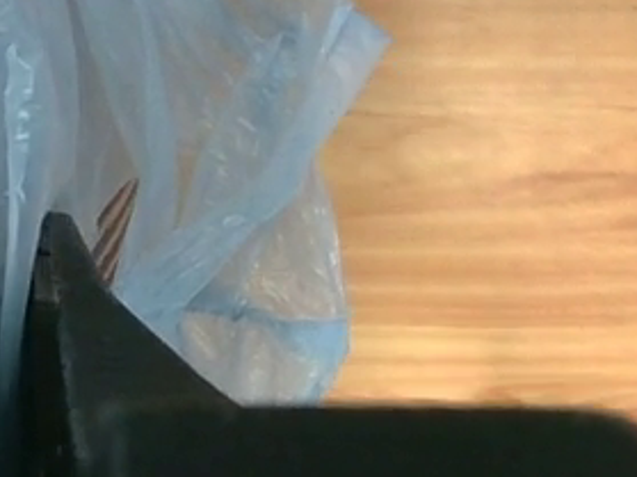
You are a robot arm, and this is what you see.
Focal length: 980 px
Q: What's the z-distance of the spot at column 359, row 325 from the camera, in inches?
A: 16.6 inches.
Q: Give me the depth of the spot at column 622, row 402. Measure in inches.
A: 16.9 inches.
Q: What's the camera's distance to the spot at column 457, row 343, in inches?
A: 16.7 inches.
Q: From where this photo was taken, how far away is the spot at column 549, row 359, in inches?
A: 16.8 inches.
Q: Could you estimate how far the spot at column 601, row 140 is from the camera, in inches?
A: 15.8 inches.
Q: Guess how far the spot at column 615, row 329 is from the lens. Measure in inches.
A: 16.6 inches.
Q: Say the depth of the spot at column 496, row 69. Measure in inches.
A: 15.5 inches.
